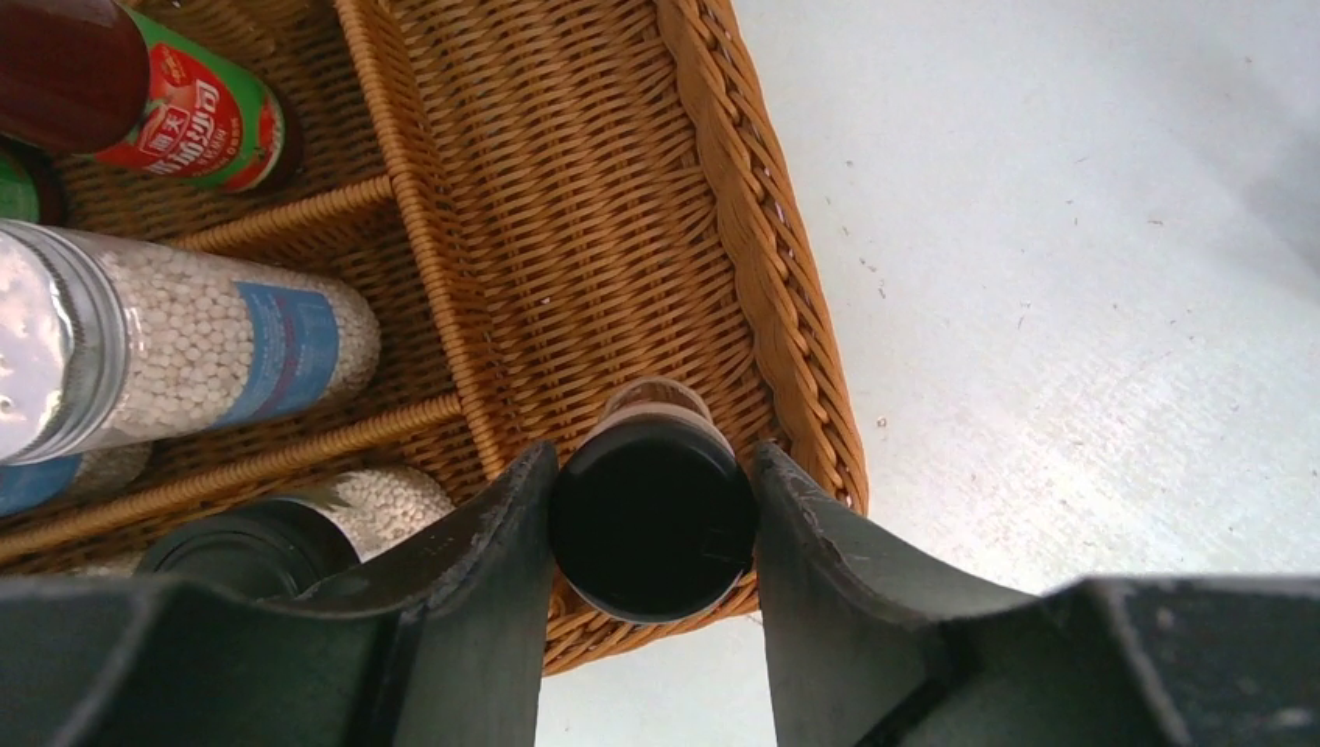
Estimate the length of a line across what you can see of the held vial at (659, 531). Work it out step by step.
True span ≈ 4.2 cm
Edges: (596, 425), (706, 611)
Span in the image = √((706 − 596)² + (611 − 425)²) = 216 px
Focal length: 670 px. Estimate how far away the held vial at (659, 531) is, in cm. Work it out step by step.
Depth = focal length × true span / span in the image = 670 × 4.2 / 216 = 13.0 cm
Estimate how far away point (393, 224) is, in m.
0.286
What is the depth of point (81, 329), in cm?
15.2
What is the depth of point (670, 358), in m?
0.288
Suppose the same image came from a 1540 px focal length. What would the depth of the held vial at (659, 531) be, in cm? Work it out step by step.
Depth = focal length × true span / span in the image = 1540 × 4.2 / 216 = 29.9 cm
